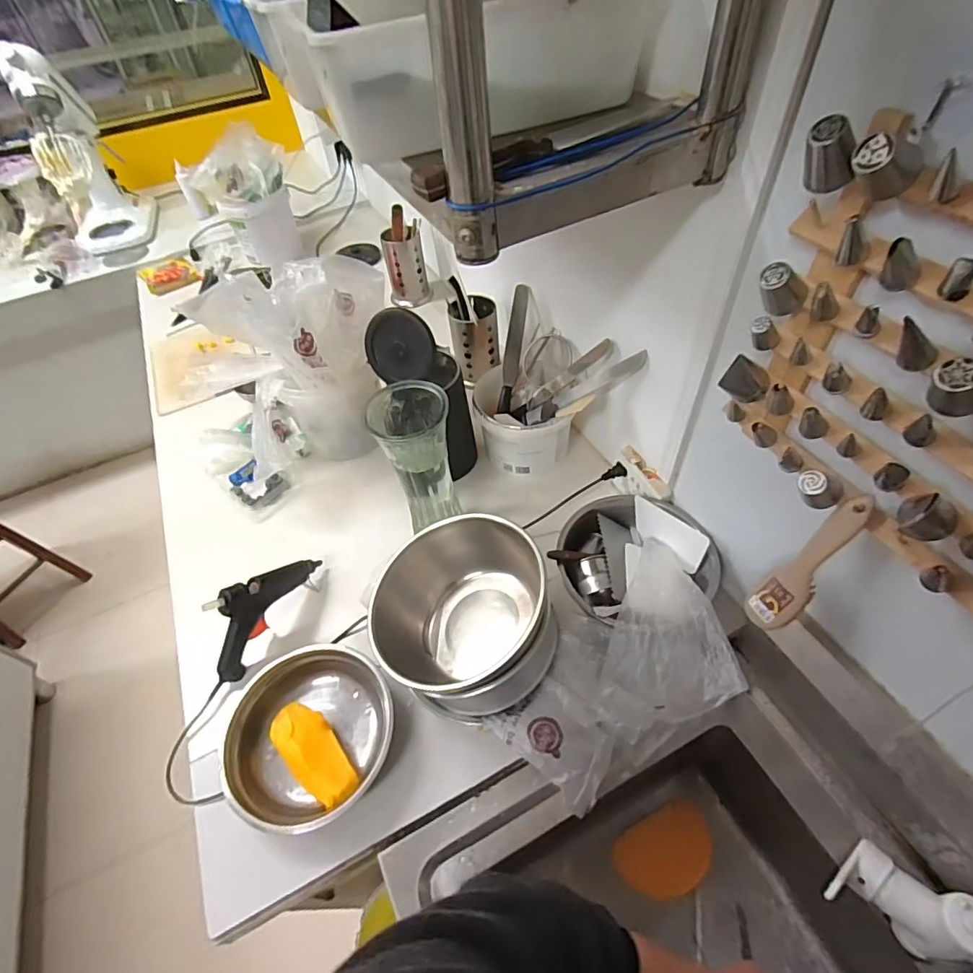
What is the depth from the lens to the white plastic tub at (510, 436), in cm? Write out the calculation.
Edge pixels: (473, 387), (565, 456)
True span across the view ≈ 21.4 cm
Span in pixels = sqrt((565 - 473)^2 + (456 - 387)^2) = 115 px
Focal length ≈ 520 px
Depth = focal length * true span / span in pixels = 520 * 21.4 / 115 = 96.8 cm
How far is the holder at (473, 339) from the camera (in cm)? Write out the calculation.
Edge pixels: (468, 296), (480, 378)
True span across the view ≈ 17.6 cm
Span in pixels = sqrt((480 - 468)^2 + (378 - 296)^2) = 83 px
Depth = focal length * true span / span in pixels = 520 * 17.6 / 83 = 110.3 cm
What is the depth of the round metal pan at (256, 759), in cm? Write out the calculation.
Edge pixels: (308, 646), (308, 832)
True span across the view ≈ 24.9 cm
Span in pixels = 832 - 646 = 186 px
Depth = focal length * true span / span in pixels = 520 * 24.9 / 186 = 69.6 cm
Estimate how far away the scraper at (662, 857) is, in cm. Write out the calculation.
Edge pixels: (611, 851), (713, 851)
True span across the view ≈ 15.5 cm
Span in pixels = 713 - 611 = 102 px
Depth = focal length * true span / span in pixels = 520 * 15.5 / 102 = 79.0 cm
